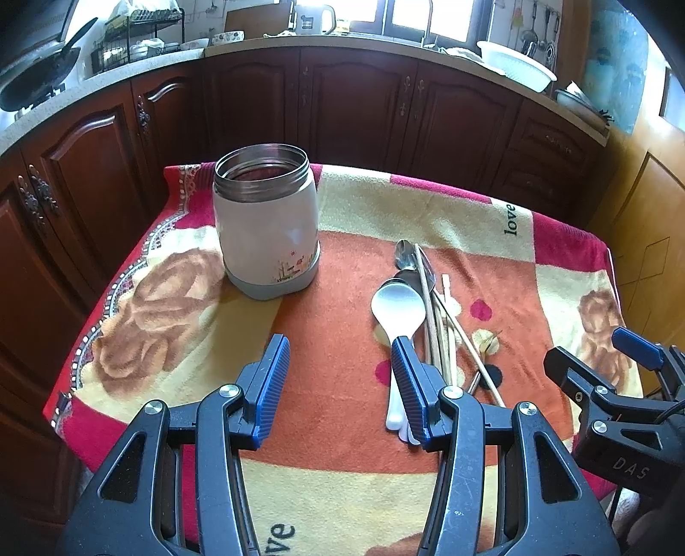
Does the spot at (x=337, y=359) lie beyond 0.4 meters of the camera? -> no
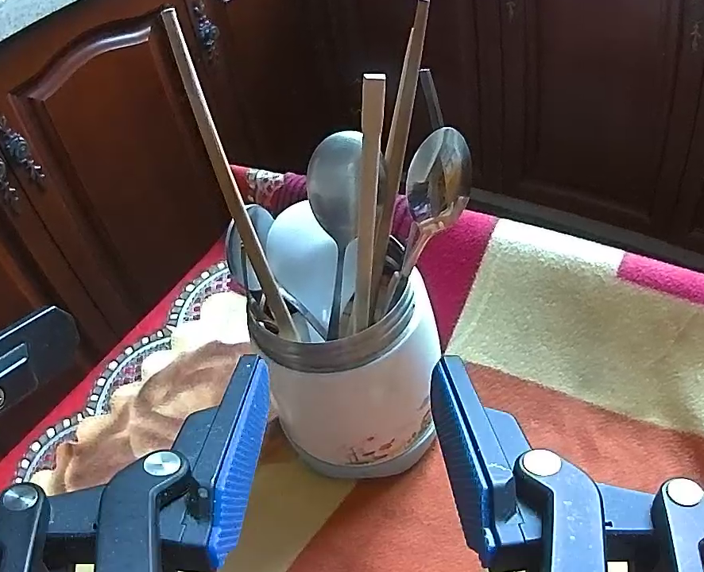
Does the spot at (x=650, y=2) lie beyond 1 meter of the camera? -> no
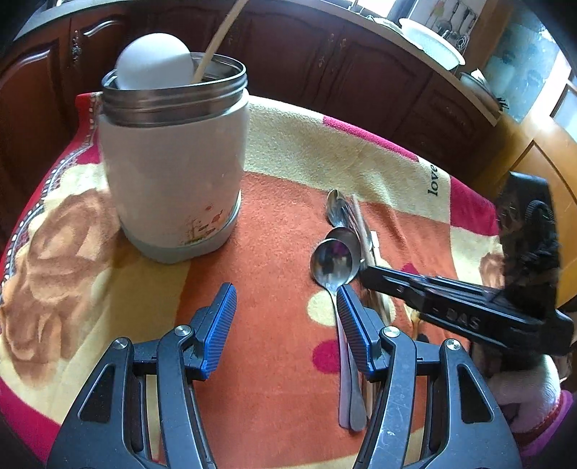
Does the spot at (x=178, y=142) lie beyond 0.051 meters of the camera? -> yes
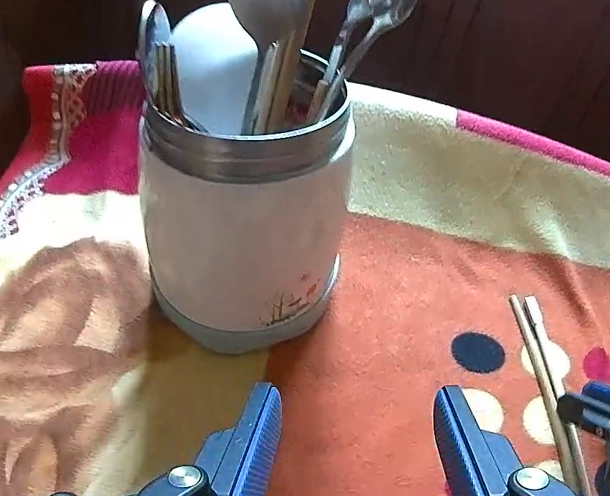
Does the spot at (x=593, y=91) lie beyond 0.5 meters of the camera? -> yes
